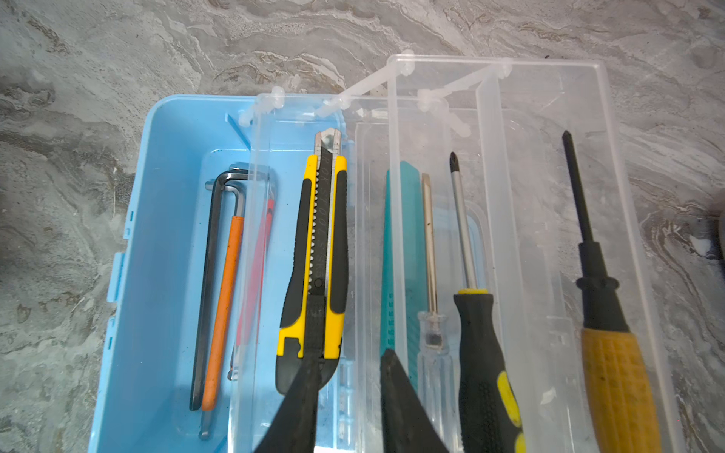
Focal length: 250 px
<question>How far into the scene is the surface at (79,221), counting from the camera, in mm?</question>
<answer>about 255 mm</answer>
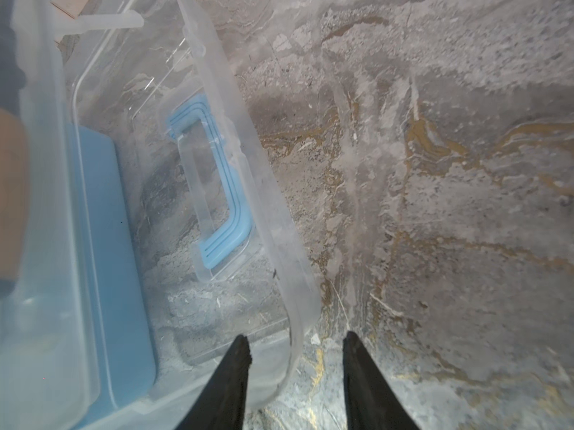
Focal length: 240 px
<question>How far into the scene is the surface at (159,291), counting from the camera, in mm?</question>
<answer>about 212 mm</answer>
